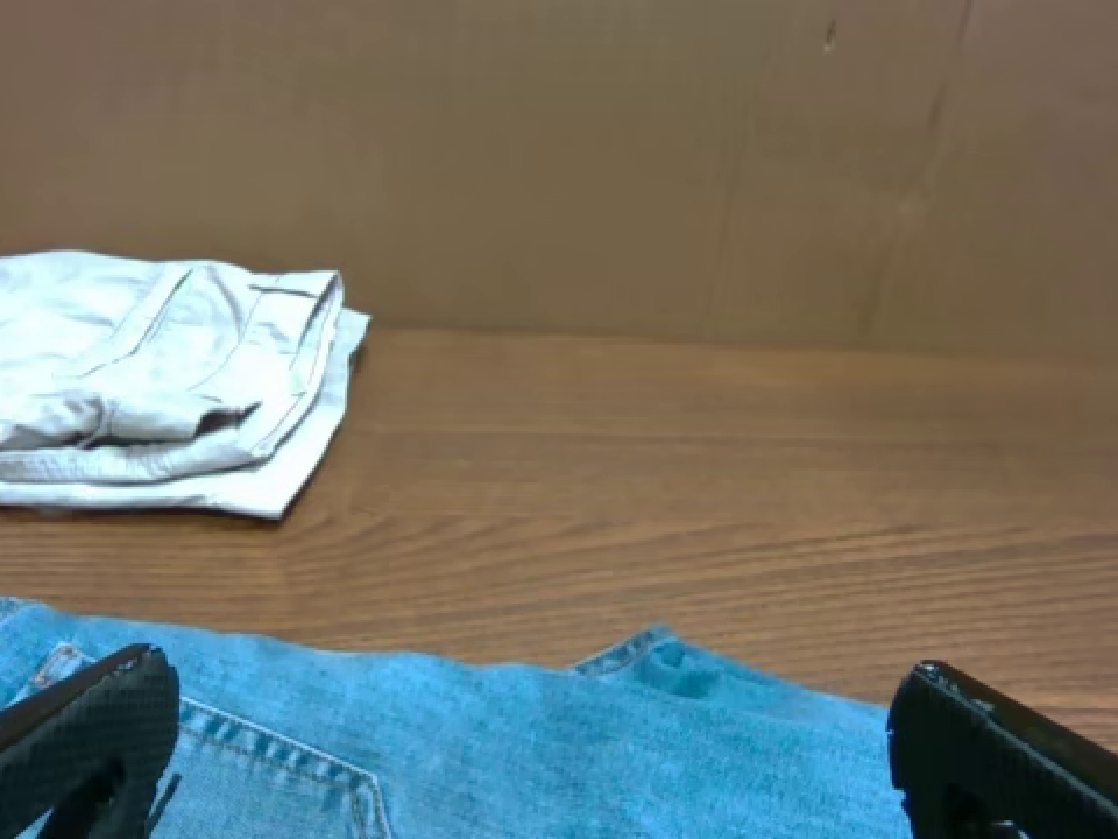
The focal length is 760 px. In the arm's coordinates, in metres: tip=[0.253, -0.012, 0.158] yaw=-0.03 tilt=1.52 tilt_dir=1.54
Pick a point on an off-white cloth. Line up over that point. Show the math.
Off-white cloth: pixel (101, 383)
Where the gripper would land: below the picture
Offset right in the picture ≈ -0.228 m
Offset up in the picture ≈ 0.302 m
Picture right, in the arm's axes = (cos(yaw), sin(yaw)) = (cos(-0.03), sin(-0.03)) = (1.000, -0.030)
Picture up, in the arm's axes = (-sin(yaw), cos(yaw)) = (0.030, 1.000)
Move = offset right × picture right + offset up × picture up = -0.228 × (1.000, -0.030) + 0.302 × (0.030, 1.000) = (-0.219, 0.309) m
Target = tip + move = (0.253, -0.012) + (-0.219, 0.309) = (0.034, 0.297) m
Length of the move = √((-0.219)² + 0.309²) = 0.379 m
Lined up already (within 0.02 m)? 0.379 ≥ 0.02, so no
